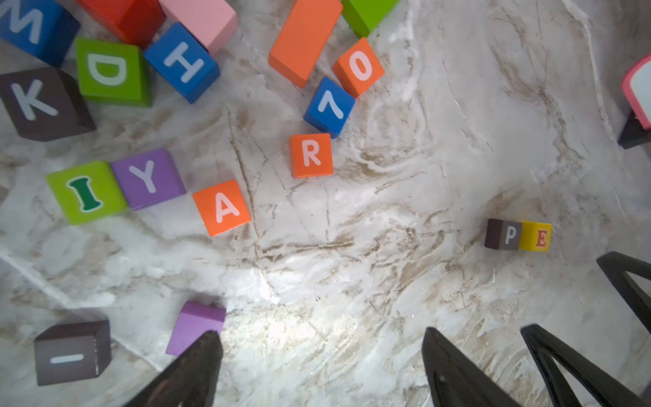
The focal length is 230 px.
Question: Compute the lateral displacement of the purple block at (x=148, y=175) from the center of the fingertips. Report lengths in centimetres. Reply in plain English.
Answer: Taken left-right from the claw, the purple block at (x=148, y=175) is located 10.7 centimetres left.

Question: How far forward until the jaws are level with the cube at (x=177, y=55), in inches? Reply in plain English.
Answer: Measured along the approach axis, the fingertips are short of the cube at (x=177, y=55) by 3.9 inches.

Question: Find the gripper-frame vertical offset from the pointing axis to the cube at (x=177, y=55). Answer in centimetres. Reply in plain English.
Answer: The up/down move of the end effector in its own frame that lines it up with the cube at (x=177, y=55) is 10.4 centimetres up.

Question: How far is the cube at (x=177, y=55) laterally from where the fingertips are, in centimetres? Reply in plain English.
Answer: Measured sideways from the fingers, the position of the cube at (x=177, y=55) is 8.7 centimetres left.

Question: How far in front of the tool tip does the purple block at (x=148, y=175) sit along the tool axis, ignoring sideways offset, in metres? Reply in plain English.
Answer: The gripper's remaining advance to be level with the purple block at (x=148, y=175) is 0.072 metres.

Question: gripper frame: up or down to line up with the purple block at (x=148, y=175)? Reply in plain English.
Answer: In gripper coordinates, pointing straight at the purple block at (x=148, y=175) requires the gripper to move up.

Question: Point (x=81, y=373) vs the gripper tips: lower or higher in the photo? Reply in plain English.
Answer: In the photo, point (x=81, y=373) appears lower than the gripper tips.

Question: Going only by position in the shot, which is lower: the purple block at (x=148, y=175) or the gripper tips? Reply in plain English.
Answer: In the shot, the gripper tips appear lower than the purple block at (x=148, y=175).

